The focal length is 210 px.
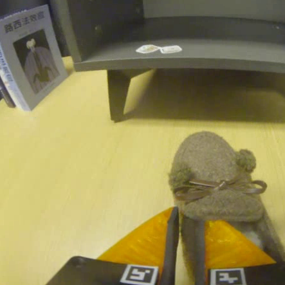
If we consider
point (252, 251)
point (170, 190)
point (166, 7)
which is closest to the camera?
point (252, 251)

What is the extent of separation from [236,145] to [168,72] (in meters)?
0.253

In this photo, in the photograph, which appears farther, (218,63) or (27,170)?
(27,170)

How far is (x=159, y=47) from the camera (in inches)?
9.38

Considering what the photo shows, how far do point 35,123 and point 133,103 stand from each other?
0.698ft

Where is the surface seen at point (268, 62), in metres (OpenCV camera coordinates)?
(0.126, -0.097, 0.175)

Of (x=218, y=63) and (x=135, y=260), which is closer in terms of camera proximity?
(x=135, y=260)

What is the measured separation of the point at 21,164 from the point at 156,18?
0.426 metres

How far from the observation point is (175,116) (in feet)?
1.038

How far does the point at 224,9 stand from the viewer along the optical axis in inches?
13.67

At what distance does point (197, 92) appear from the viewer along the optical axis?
35.2 centimetres

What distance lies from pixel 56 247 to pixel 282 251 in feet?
0.787

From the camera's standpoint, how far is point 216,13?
36.0 centimetres

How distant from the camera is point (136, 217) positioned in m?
0.214

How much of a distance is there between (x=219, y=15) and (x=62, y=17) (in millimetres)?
341

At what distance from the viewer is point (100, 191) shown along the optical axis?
24.7cm

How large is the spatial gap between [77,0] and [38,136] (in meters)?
0.261

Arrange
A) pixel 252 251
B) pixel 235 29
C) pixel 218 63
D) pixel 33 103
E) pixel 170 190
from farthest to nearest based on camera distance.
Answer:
pixel 33 103
pixel 235 29
pixel 170 190
pixel 218 63
pixel 252 251

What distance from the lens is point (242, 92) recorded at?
1.079 ft

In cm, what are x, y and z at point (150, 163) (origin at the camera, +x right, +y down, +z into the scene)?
(1.0, 3.0, 26.2)

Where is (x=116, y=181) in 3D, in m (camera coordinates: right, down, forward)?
(-0.034, 0.053, 0.254)

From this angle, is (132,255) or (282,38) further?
(282,38)

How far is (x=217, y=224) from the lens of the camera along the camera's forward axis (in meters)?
0.123
